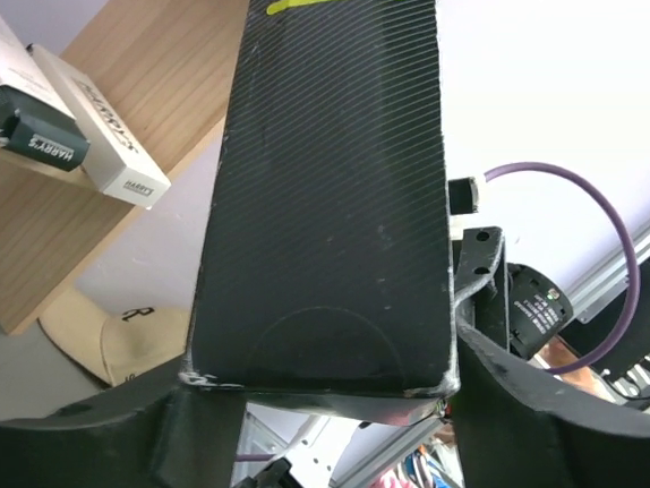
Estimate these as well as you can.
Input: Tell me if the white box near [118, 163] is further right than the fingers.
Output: nope
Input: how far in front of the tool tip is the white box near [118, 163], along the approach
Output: 0.209 m
